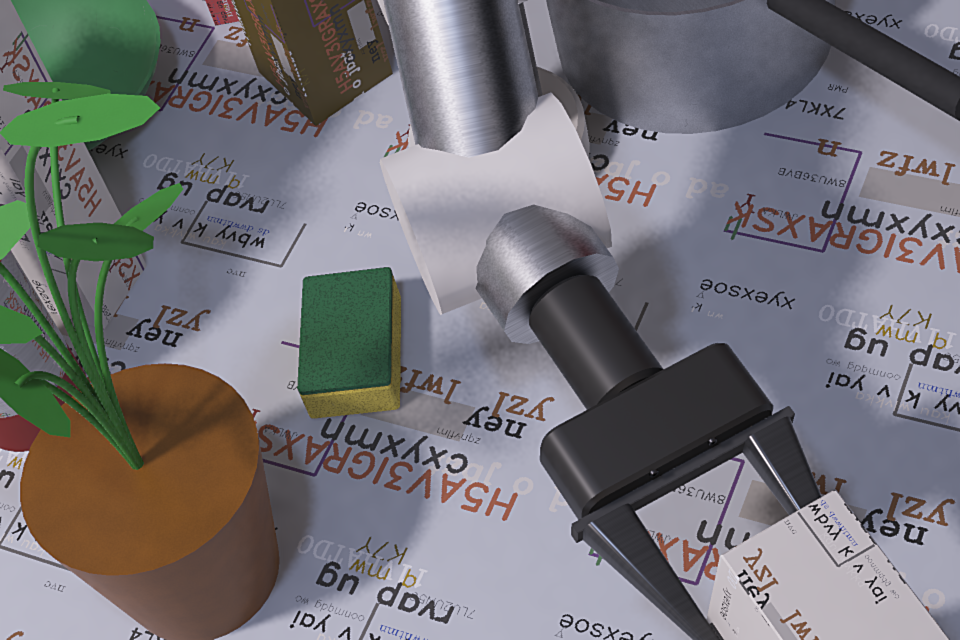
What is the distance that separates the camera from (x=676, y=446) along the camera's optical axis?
0.911m

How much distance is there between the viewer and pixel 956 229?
1170 mm

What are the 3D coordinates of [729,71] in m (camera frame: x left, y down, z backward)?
(-0.161, -0.161, -1.206)

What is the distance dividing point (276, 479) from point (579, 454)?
11.63 inches

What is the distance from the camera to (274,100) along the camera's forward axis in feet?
4.392

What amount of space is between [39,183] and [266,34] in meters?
0.218

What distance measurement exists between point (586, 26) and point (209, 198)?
0.291 metres

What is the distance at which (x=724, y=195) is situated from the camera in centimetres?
121.8

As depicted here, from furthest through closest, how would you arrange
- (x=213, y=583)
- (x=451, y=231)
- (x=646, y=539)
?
1. (x=213, y=583)
2. (x=451, y=231)
3. (x=646, y=539)

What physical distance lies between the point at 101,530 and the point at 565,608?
264 millimetres

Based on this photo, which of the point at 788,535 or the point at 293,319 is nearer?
the point at 788,535

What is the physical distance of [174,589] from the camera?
100.9cm

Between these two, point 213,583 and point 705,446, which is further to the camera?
point 213,583

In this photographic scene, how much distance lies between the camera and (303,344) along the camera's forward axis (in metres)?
1.162

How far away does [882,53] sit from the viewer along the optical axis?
1.091 meters

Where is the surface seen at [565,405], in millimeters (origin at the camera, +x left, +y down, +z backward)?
(-52, 52, -1143)

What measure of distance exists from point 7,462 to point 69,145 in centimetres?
20.8

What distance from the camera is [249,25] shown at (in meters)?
1.299

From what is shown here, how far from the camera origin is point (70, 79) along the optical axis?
1382 millimetres

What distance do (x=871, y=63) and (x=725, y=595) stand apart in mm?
395

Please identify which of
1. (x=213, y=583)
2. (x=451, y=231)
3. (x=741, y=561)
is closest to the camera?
(x=741, y=561)

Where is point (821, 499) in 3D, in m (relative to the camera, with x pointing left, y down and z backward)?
(-0.153, 0.080, -0.834)
